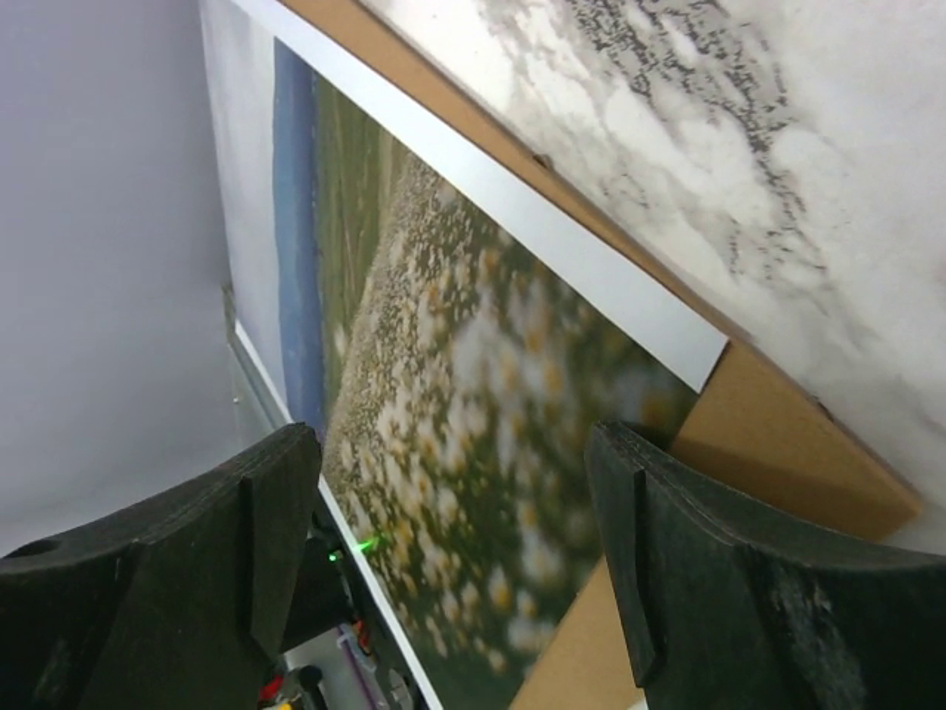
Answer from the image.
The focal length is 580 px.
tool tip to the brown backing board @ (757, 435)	0.071 m.
